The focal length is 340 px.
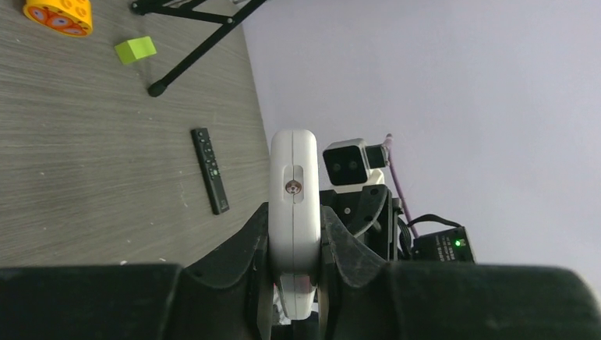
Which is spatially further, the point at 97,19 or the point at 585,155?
the point at 585,155

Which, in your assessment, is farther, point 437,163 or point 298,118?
point 298,118

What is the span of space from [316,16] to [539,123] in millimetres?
573

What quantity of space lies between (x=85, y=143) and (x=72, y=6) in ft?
0.47

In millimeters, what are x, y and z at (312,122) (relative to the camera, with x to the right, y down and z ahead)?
(30, -123, 864)

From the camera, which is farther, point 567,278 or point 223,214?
point 223,214

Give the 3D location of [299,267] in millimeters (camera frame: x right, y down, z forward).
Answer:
(0, 31, 106)

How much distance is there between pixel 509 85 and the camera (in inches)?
29.21

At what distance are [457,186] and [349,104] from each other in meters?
0.32

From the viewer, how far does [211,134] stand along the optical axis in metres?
0.63

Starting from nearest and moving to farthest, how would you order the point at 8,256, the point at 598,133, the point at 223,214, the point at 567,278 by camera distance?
the point at 567,278 < the point at 8,256 < the point at 223,214 < the point at 598,133

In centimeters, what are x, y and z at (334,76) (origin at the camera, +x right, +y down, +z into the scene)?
(8.6, -23.3, 84.2)

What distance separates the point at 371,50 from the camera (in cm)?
81.6

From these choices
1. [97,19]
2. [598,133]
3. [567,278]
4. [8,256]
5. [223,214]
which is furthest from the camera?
[598,133]

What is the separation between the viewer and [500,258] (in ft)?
2.53

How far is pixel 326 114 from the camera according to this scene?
0.85m

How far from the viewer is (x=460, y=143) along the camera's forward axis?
2.549ft

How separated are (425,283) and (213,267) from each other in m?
0.06

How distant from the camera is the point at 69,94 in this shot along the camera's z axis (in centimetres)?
36.6

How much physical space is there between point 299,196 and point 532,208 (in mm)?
824

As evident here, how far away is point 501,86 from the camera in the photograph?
0.75m

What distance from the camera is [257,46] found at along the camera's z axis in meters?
0.89

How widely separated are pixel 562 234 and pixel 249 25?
0.90m
